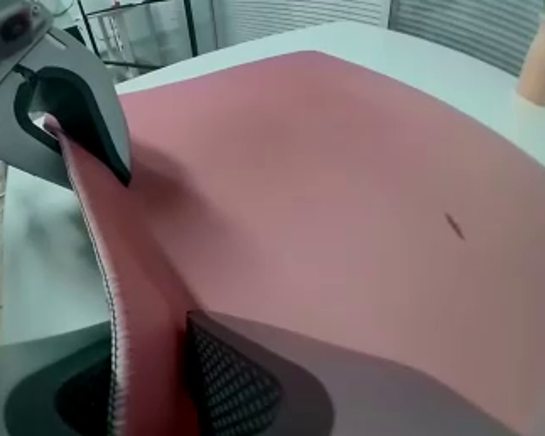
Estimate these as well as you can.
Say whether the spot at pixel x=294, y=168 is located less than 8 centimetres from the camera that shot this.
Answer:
No
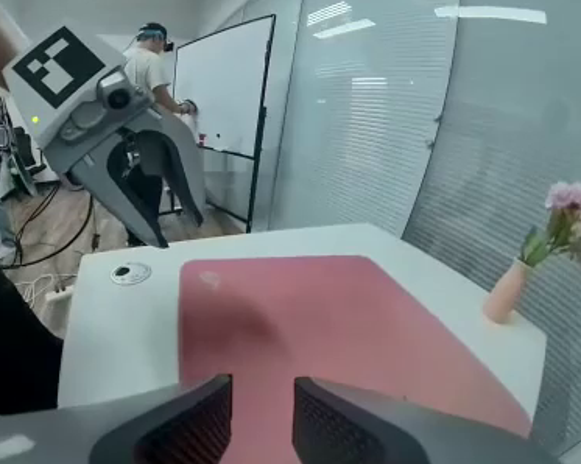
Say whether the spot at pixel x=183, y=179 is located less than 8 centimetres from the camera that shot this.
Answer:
No
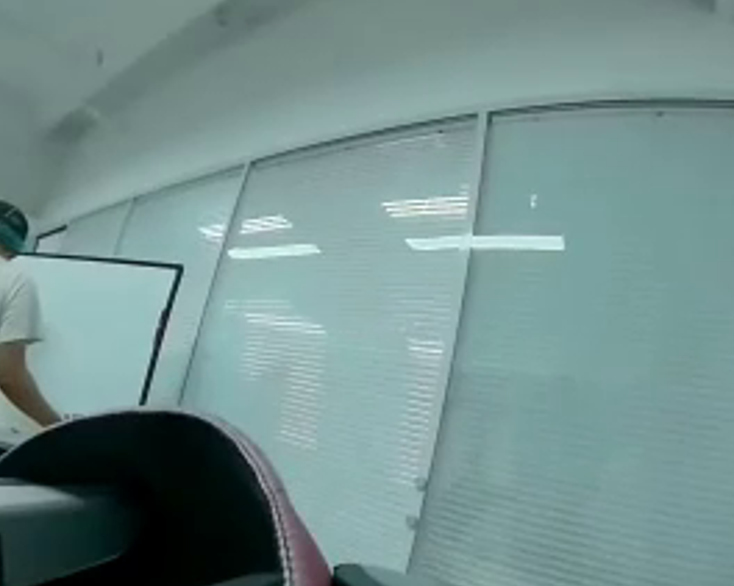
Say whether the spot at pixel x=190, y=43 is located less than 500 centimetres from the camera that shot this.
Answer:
Yes
